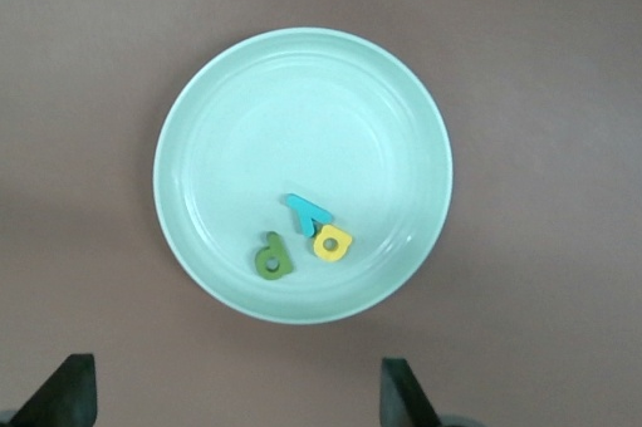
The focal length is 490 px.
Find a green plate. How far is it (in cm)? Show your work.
Location: (248, 91)
Opposite edges: (153, 175), (452, 175)
Size in pixels = 452 − 153 = 299 px
Physical size ≈ 19.9 cm
Distance = focal length × physical size ÷ size in pixels = 490 × 19.9 ÷ 299 = 32.6 cm
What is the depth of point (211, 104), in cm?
32.3
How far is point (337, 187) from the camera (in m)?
0.345
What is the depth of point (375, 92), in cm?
32.9
